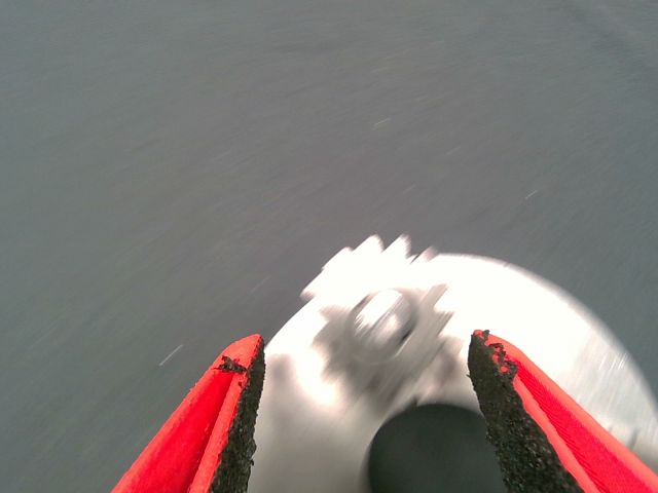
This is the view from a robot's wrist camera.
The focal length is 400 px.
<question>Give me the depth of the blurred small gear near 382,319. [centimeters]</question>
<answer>13.2 cm, roughly.</answer>
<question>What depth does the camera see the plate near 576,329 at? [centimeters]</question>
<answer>I'd say 13.0 cm.</answer>
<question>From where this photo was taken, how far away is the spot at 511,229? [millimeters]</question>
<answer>Roughly 142 mm from the viewpoint.</answer>
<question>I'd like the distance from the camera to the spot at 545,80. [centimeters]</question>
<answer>Around 15.1 cm.</answer>
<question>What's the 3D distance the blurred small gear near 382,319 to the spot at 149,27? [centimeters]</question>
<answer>My estimate is 14.4 cm.</answer>
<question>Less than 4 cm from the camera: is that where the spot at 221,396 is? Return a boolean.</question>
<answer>false</answer>
